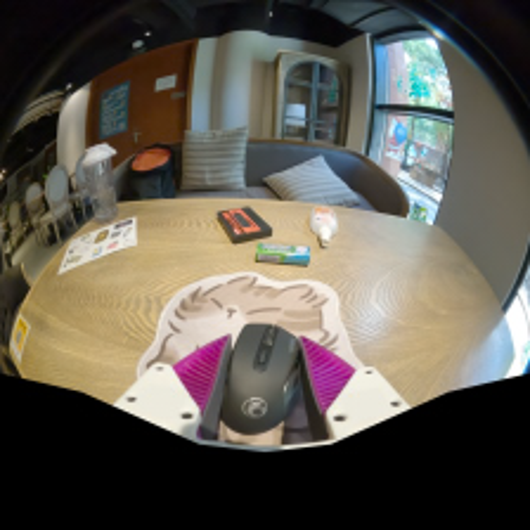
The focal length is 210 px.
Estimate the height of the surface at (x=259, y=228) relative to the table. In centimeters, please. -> 1.5
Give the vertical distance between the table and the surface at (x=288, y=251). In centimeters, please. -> 1.9
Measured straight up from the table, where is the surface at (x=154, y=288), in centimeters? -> 0.0
